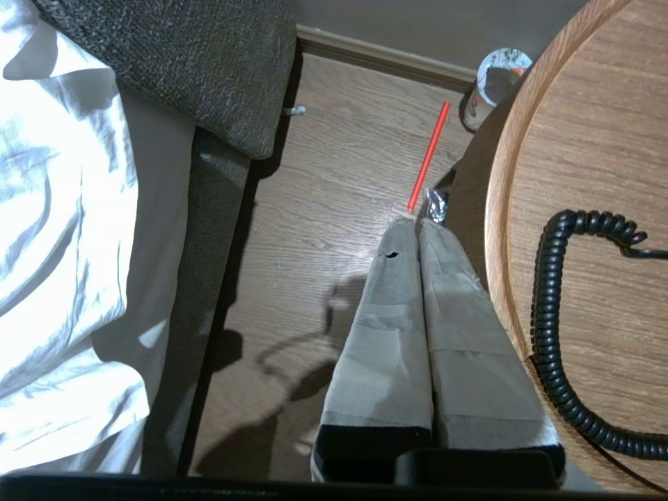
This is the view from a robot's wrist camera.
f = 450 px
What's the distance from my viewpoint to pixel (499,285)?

Maybe 28.2 centimetres.

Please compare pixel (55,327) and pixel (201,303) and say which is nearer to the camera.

I'd say pixel (55,327).

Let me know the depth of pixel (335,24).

Roughly 80.2 centimetres from the viewpoint.

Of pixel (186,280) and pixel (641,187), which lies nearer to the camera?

Pixel (641,187) is closest.

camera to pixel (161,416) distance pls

Approximately 65.5 centimetres.

